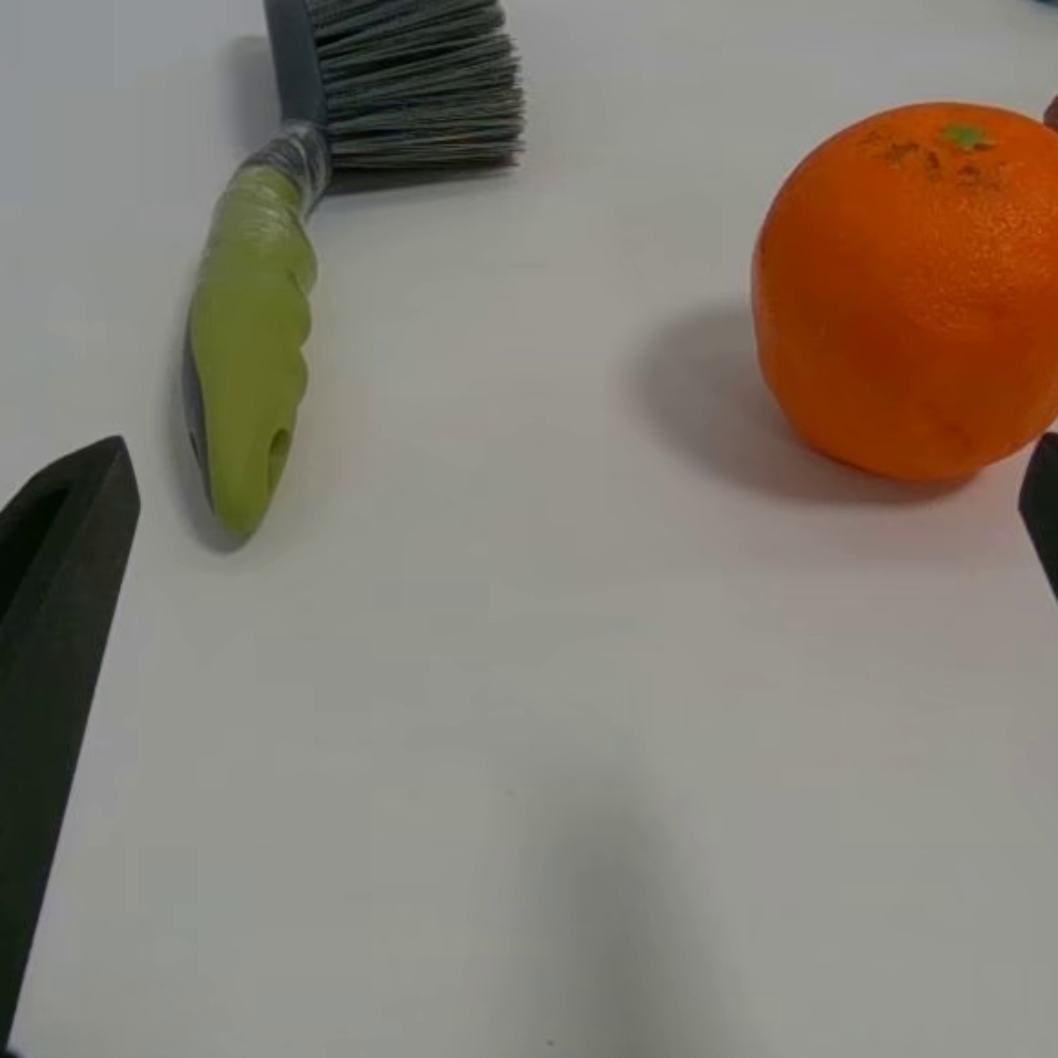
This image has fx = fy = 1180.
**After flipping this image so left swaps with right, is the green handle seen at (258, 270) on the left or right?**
right

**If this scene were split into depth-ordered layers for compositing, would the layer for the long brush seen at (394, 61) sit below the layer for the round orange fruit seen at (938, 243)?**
yes

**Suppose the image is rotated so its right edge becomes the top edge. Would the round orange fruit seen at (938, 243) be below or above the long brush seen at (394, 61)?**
above

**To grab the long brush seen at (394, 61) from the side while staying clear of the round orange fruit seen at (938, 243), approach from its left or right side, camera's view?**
left

